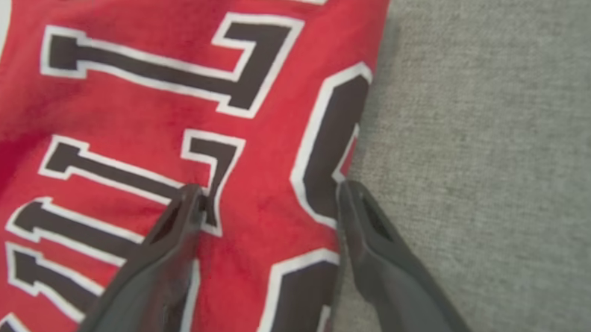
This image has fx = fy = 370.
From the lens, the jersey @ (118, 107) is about ten centimetres away.
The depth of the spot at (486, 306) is eight centimetres.
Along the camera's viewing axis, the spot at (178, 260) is eight centimetres out.
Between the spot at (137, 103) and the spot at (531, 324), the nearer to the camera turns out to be the spot at (531, 324).
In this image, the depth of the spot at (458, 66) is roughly ten centimetres.
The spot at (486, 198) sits nine centimetres from the camera.
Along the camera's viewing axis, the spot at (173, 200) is nine centimetres out.
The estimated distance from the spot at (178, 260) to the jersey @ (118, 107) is five centimetres.
